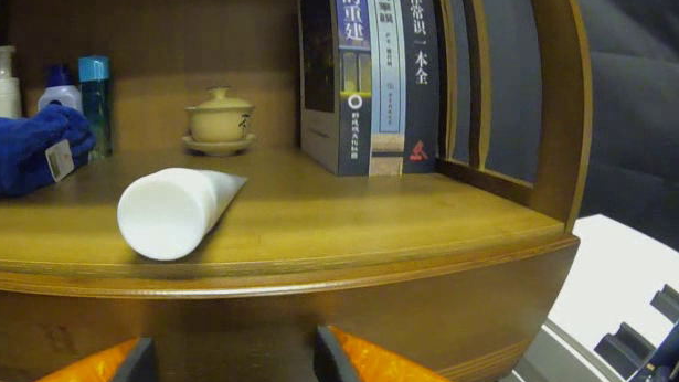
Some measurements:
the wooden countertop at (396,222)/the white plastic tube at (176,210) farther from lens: wooden countertop
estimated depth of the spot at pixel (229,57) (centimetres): 45
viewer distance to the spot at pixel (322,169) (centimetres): 35
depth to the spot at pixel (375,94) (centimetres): 31
